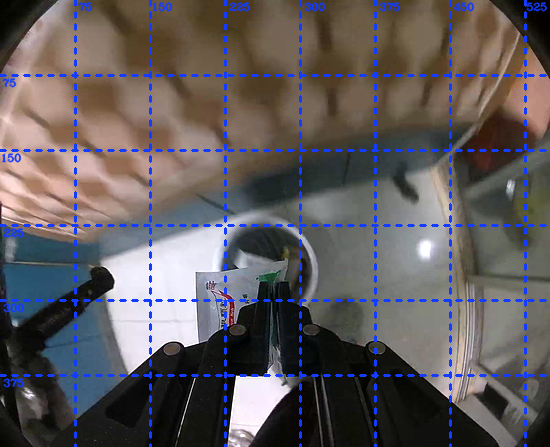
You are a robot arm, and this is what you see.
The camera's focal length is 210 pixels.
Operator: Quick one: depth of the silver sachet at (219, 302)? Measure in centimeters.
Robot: 12.6 centimeters
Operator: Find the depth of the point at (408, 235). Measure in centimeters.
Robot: 57.1 centimeters
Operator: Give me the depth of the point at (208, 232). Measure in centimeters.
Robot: 74.5 centimeters
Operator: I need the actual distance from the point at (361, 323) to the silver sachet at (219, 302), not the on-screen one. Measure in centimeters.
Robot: 59.4 centimeters
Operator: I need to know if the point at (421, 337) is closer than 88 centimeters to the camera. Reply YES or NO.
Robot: YES
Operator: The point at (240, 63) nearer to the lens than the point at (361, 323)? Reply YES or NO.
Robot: YES
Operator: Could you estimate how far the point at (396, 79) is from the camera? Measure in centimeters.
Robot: 12.4 centimeters
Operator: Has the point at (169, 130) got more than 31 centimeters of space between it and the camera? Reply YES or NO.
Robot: NO
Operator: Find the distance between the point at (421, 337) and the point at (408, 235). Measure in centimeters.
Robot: 35.5 centimeters
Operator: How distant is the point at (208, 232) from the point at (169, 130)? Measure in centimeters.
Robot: 62.2 centimeters
